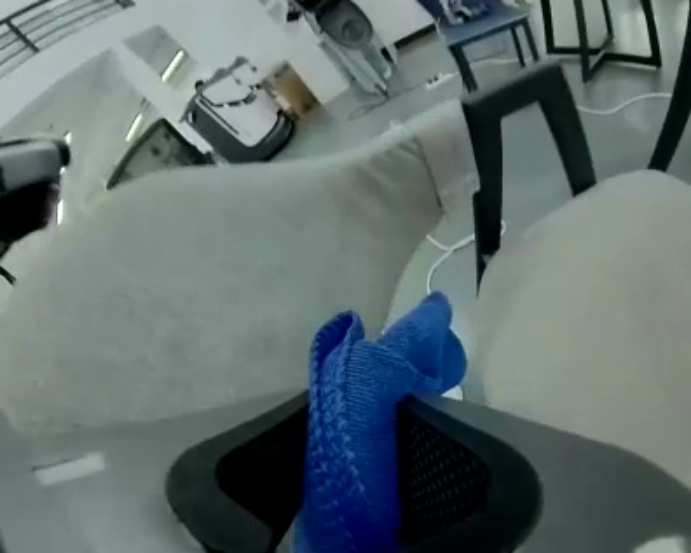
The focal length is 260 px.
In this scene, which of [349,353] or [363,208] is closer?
[349,353]

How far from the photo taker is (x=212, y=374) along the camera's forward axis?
14.3cm

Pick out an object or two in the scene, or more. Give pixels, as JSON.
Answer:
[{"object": "seat", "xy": [660, 337]}]

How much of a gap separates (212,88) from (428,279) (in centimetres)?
287.0

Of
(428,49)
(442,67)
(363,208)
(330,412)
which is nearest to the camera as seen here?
(330,412)

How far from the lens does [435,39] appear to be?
2.002 m

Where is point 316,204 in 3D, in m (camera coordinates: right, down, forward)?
(-0.023, -0.057, 0.207)

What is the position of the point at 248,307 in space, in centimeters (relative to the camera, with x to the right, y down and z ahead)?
(-6.5, 2.1, 17.1)

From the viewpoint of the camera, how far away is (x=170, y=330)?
135 mm

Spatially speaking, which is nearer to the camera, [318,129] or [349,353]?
[349,353]

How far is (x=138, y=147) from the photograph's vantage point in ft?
3.807

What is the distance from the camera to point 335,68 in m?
2.541

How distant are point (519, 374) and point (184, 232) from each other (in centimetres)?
32.2

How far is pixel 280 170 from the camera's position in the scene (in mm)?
193

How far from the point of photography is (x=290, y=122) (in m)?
2.775

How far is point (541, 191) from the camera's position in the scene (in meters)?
0.727

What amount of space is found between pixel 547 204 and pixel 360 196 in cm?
80.5

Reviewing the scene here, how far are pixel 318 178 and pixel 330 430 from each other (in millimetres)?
181
